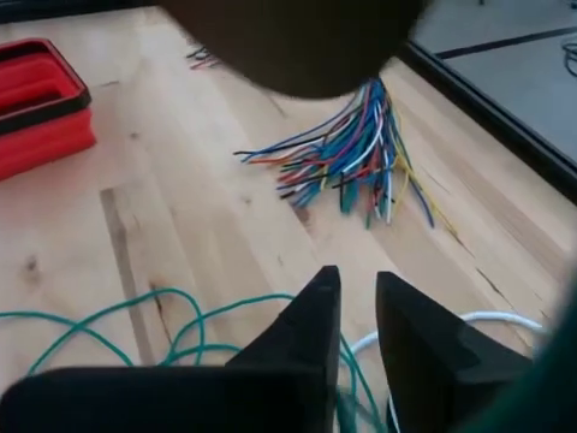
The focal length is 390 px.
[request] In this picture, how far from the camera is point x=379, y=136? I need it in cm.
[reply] Approximately 33.8 centimetres
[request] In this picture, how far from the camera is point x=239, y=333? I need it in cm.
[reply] Approximately 24.5 centimetres
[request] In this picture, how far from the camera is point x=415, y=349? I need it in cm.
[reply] Approximately 7.1 centimetres
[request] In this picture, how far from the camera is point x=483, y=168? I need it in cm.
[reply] Approximately 34.5 centimetres
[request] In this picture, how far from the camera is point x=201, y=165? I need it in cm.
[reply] Approximately 34.2 centimetres
